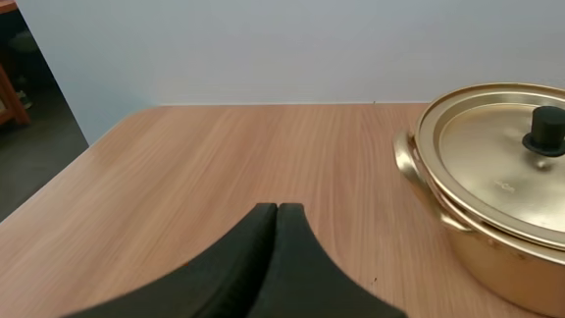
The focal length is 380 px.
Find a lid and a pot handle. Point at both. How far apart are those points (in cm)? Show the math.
Lid: pixel (531, 158), depth ≈ 24.0 cm
Pot handle: pixel (404, 141), depth ≈ 26.2 cm
Offset in the image plane ≈ 7.6 cm
Depth offset = 26.2 − 24.0 = 2.2 cm
Straight-line distance = √(offset in the image plane² + depth offset²) = √(7.6² + 2.2²) = 7.9 cm
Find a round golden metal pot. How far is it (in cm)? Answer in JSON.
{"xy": [552, 282], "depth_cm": 20.5}
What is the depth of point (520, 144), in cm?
25.1
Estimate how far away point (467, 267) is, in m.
0.26
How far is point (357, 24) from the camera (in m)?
0.44
